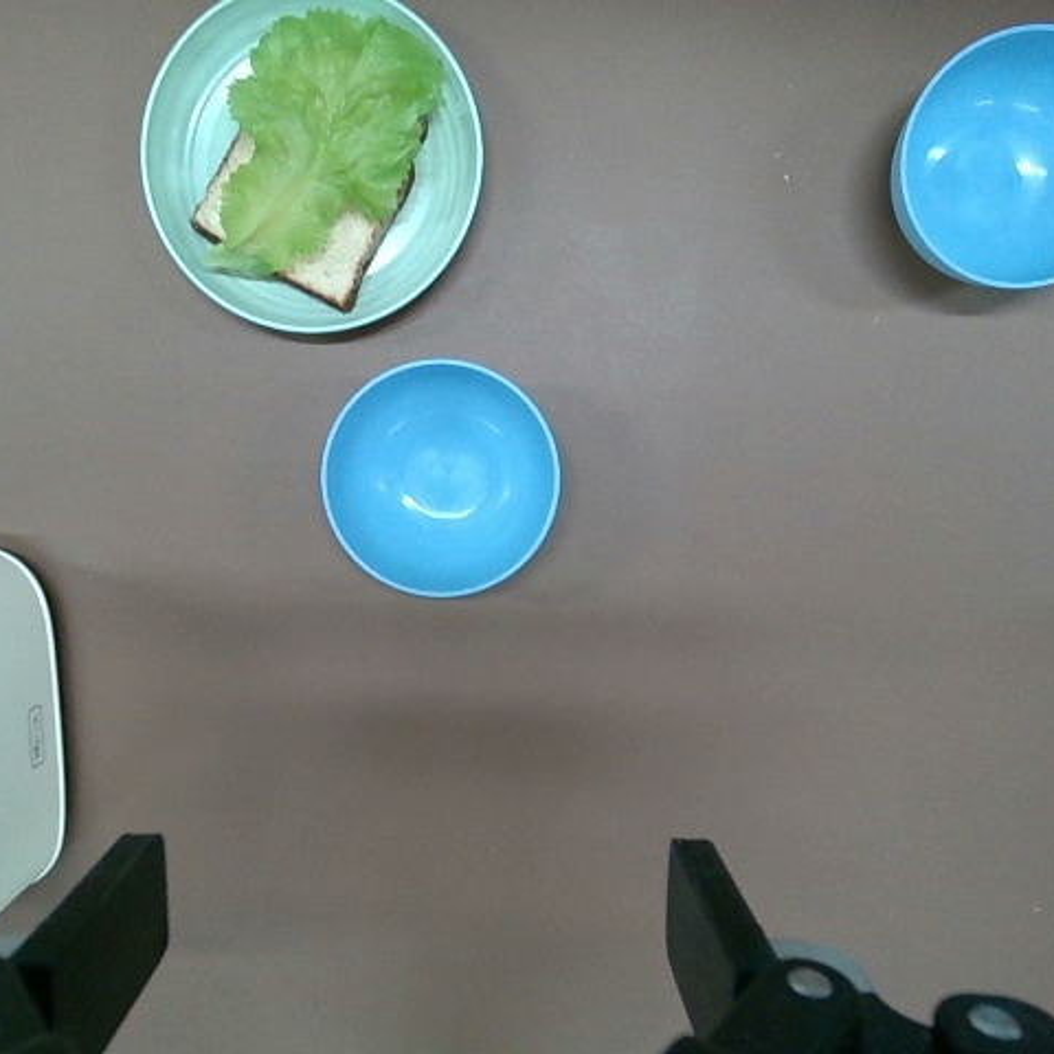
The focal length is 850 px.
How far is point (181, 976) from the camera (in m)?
0.581
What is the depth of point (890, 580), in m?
0.530
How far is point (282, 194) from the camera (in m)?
0.484
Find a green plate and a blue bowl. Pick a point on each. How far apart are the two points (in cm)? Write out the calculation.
Green plate: pixel (187, 132), depth ≈ 50.4 cm
Blue bowl: pixel (440, 462), depth ≈ 52.1 cm
Difference in the image plane ≈ 24.6 cm
Depth difference = 52.1 − 50.4 = 1.7 cm
Distance = √(difference in the image plane² + depth difference²) = √(24.6² + 1.7²) = 24.7 cm
